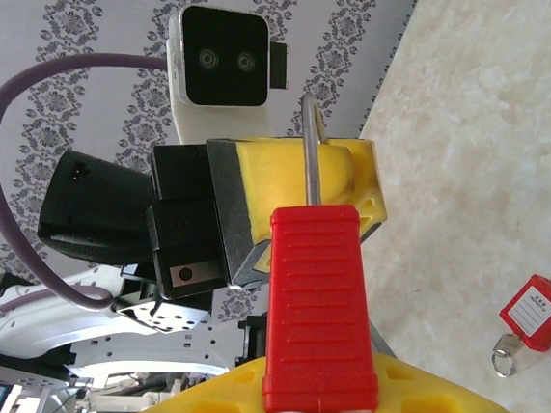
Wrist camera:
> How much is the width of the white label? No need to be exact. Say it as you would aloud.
three centimetres
